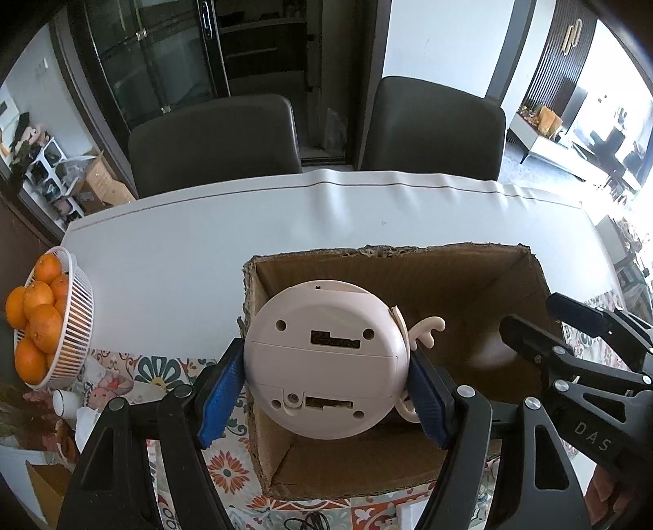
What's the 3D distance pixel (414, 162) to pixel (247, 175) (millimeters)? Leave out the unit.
401
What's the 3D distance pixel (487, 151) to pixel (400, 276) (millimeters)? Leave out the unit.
592
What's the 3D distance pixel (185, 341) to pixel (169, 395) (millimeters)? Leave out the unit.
246
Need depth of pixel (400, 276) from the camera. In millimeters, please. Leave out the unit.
188
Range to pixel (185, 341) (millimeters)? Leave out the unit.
277
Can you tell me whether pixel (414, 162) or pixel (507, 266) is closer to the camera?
pixel (507, 266)
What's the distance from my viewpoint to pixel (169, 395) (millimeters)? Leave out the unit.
68
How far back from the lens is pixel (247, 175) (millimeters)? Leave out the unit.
429
